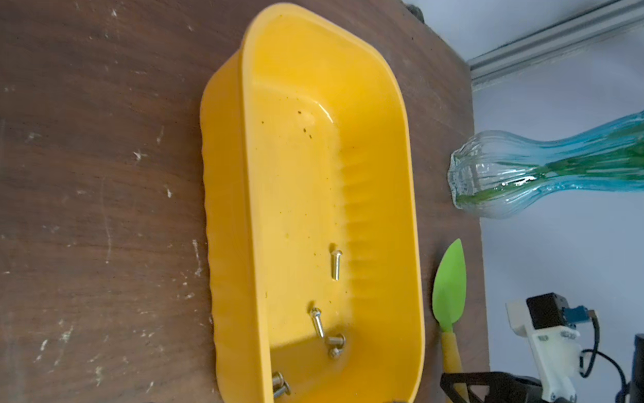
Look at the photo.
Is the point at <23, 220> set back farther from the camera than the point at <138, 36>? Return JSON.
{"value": false}
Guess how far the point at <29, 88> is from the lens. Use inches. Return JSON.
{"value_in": 5.8}
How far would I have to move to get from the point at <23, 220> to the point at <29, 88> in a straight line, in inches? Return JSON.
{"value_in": 2.3}
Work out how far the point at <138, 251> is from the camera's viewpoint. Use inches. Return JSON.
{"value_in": 7.0}
